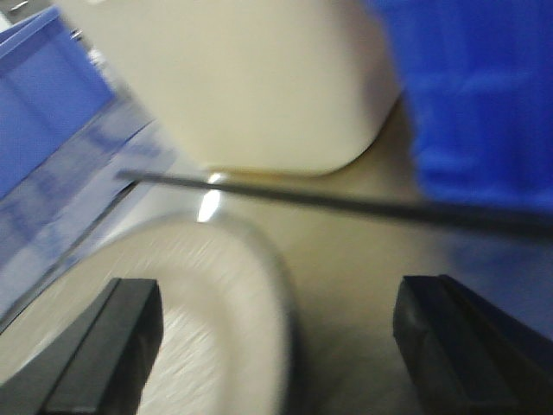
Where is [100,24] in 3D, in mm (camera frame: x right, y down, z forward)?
(-132, -127, 321)

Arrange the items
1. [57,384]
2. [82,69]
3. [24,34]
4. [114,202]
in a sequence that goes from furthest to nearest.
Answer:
[82,69] → [24,34] → [114,202] → [57,384]

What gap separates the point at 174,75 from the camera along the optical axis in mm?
332

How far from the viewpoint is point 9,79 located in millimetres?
653

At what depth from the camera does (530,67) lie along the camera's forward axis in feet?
0.620

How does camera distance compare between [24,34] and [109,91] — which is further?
[109,91]

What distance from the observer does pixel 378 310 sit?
251mm

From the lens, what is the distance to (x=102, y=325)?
93mm

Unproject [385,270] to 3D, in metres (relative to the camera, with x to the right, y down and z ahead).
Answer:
(0.069, 0.048, 0.270)

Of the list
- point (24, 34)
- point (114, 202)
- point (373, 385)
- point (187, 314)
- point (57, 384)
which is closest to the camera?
point (57, 384)

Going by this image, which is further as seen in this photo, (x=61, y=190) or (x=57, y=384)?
(x=61, y=190)

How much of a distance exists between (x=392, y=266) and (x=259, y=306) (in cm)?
8.9

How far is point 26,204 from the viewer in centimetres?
69.0

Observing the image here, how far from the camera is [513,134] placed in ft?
0.717

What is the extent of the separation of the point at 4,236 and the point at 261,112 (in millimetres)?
503

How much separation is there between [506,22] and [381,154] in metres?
0.177

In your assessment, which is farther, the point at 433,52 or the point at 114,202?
the point at 114,202

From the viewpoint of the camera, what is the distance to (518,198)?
0.801 ft

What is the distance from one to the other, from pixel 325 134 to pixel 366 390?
18.4 centimetres

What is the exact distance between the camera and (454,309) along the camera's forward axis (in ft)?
0.315

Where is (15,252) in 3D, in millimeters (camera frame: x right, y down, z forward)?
(-352, 79, 580)

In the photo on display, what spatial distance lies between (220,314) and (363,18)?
0.662 ft

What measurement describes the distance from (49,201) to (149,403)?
513 millimetres
